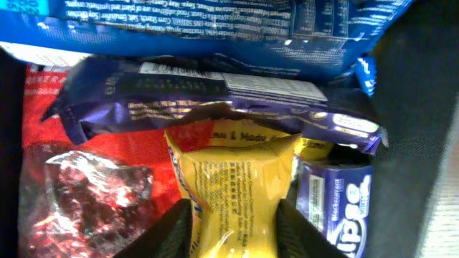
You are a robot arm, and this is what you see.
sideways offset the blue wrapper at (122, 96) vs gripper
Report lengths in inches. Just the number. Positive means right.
-1.3
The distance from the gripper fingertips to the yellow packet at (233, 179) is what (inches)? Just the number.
0.6
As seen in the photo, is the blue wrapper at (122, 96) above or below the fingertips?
above
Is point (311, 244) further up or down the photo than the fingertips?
down
